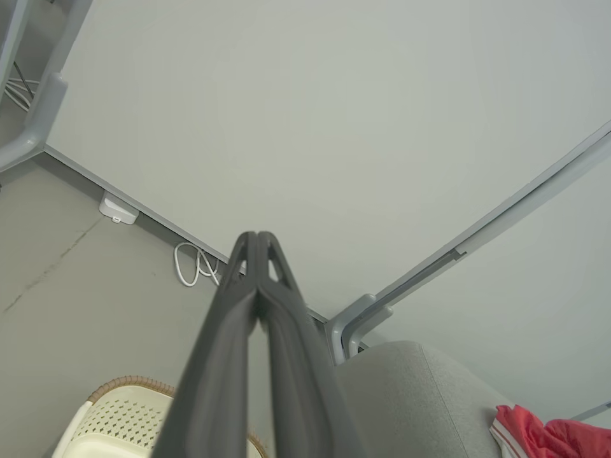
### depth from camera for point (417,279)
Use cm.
93.6 cm

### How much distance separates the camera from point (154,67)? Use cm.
57.8 cm

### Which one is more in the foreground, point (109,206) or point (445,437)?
point (445,437)

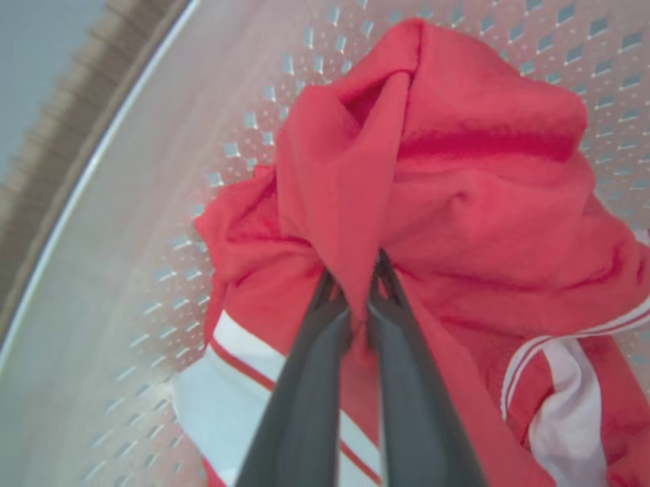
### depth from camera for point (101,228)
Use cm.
10.9 cm

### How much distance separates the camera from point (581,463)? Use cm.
12.1 cm

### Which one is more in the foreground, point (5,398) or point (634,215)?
point (5,398)

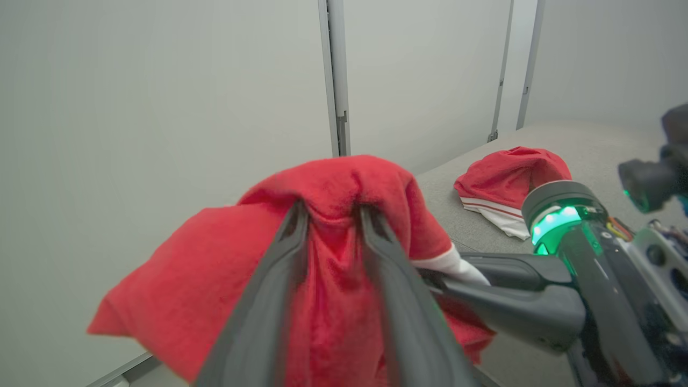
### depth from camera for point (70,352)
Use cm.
49.0 cm

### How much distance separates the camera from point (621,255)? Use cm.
10.7 cm

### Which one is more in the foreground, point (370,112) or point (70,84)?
point (70,84)

